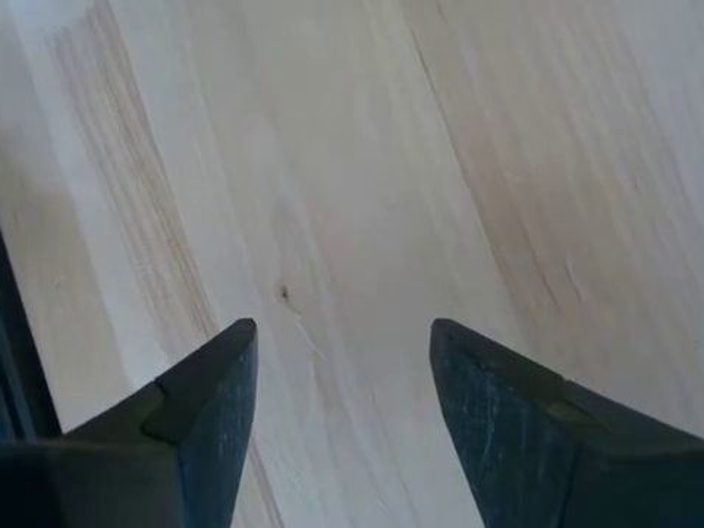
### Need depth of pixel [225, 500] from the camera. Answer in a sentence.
The z-distance from the camera to pixel [225, 500] is 7.8 cm.

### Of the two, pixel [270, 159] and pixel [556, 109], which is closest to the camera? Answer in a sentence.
Comparing how far pixel [270, 159] and pixel [556, 109] are from the camera, the nearer is pixel [556, 109].

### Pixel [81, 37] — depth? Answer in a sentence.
The depth of pixel [81, 37] is 17.1 cm.

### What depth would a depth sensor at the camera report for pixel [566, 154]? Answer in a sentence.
Relative to the camera, pixel [566, 154] sits at a depth of 12.8 cm.

